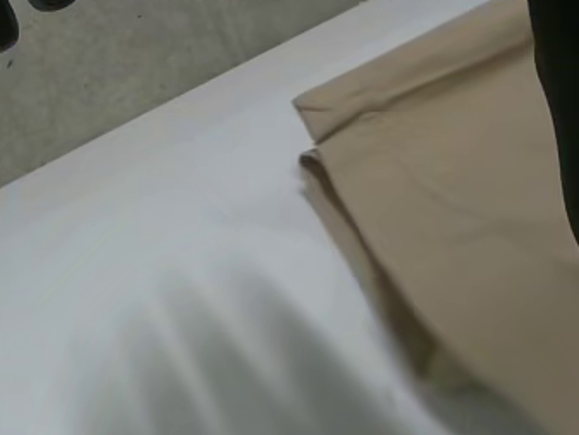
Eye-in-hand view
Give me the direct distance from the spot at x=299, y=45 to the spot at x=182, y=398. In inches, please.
19.4 inches

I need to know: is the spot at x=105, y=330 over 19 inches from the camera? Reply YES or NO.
NO

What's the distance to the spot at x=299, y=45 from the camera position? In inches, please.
26.5 inches

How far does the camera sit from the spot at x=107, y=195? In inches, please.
19.1 inches

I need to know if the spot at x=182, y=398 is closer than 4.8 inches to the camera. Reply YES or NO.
NO

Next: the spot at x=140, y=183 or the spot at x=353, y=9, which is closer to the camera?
the spot at x=140, y=183

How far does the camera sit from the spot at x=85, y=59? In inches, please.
25.1 inches

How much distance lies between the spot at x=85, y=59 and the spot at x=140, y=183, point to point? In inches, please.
8.6 inches

